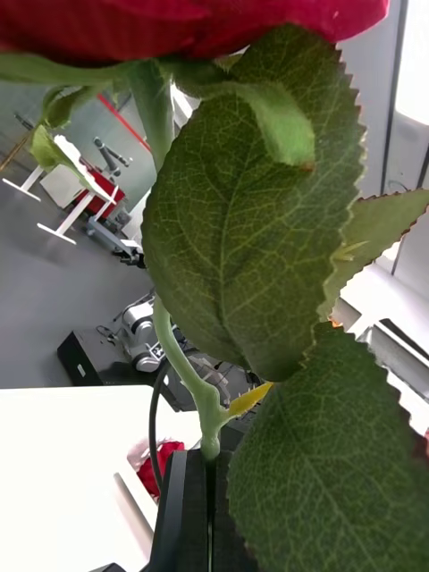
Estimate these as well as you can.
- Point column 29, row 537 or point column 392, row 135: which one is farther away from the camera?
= point column 392, row 135
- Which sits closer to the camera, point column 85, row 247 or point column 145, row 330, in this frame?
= point column 145, row 330
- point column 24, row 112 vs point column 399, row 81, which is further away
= point column 24, row 112
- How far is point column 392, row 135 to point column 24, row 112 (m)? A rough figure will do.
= 4.6
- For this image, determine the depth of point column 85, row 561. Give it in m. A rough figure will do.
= 0.5
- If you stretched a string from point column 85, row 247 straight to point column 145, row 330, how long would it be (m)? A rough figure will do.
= 3.1
